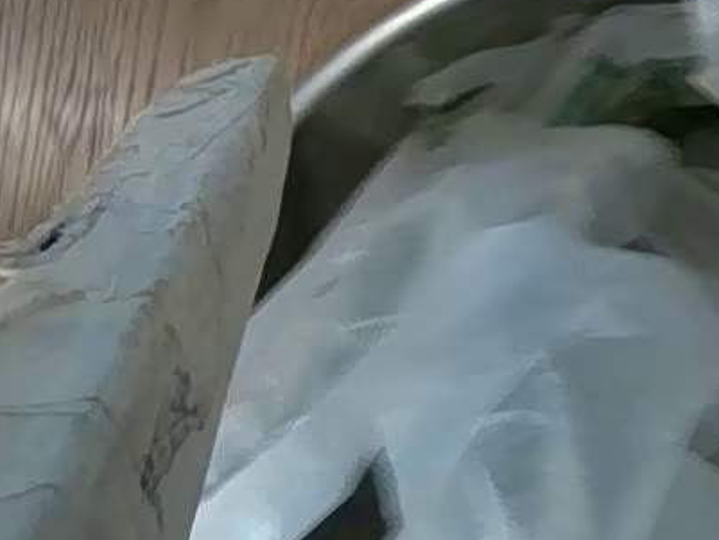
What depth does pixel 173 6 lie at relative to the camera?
57.4 cm

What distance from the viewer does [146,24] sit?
58.3 centimetres

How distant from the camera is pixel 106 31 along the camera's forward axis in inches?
23.47

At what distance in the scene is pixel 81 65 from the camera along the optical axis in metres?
0.60
